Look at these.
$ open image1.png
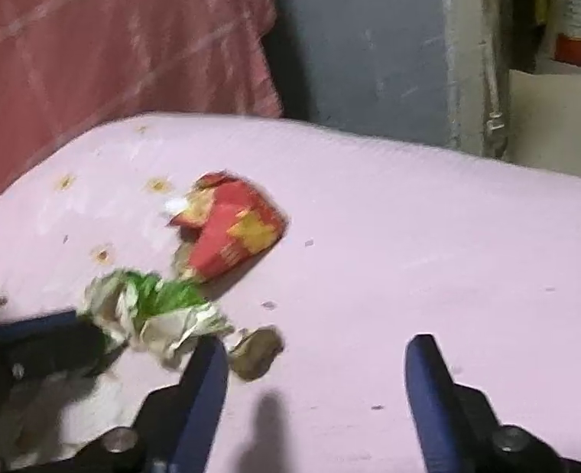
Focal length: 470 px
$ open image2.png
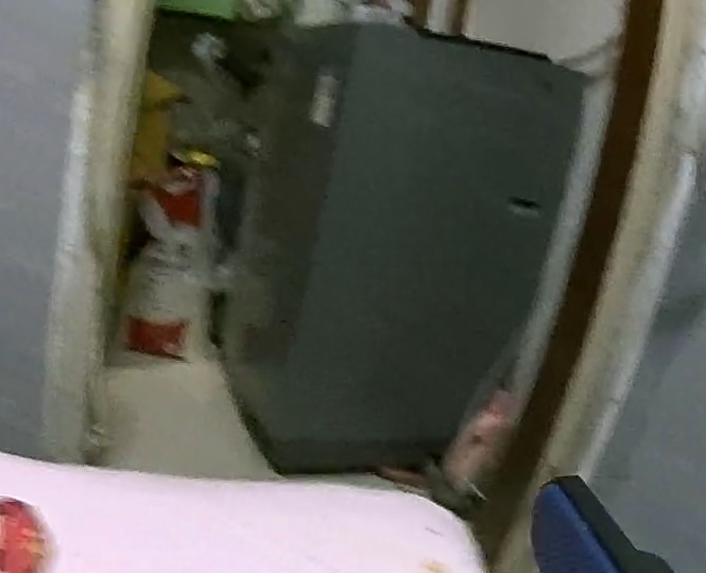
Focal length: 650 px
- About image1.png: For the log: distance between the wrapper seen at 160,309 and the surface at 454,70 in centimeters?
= 49.7
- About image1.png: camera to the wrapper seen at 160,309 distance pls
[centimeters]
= 16.8
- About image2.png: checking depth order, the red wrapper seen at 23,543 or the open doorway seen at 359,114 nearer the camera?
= red wrapper
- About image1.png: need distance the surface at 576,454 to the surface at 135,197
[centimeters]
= 22.3
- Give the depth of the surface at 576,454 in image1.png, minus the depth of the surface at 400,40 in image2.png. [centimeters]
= -90.4
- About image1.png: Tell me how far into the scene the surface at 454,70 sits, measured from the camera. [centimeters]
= 53.0
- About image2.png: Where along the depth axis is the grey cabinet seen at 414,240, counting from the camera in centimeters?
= 113.3
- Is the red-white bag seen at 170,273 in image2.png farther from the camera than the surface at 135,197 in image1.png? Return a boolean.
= True
